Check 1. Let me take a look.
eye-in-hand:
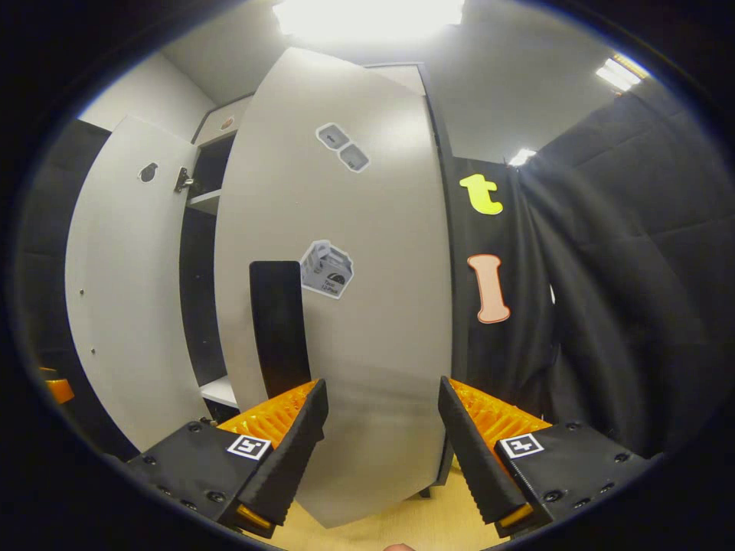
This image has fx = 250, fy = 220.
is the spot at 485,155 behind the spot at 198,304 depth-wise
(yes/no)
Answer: yes
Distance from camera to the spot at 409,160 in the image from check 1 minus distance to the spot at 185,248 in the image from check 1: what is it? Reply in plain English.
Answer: Depth difference is -14.0 centimetres.
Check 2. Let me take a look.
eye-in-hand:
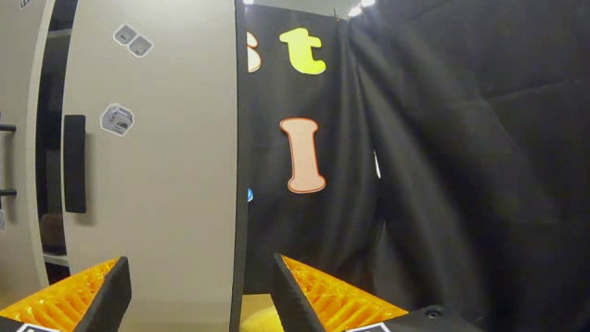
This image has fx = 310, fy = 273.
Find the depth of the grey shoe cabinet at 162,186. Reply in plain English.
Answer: It's about 32.5 centimetres away.
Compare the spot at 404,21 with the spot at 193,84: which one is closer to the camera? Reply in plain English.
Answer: The spot at 193,84, by the look of it.
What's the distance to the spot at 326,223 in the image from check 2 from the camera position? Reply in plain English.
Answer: Around 111.3 centimetres.
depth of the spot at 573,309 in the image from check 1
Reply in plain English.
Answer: 65.7 centimetres from the camera.
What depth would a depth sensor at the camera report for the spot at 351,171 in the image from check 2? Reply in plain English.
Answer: Around 115.2 centimetres.
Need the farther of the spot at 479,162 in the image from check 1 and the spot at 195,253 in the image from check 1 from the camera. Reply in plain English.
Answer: The spot at 479,162 in the image from check 1 is more distant.
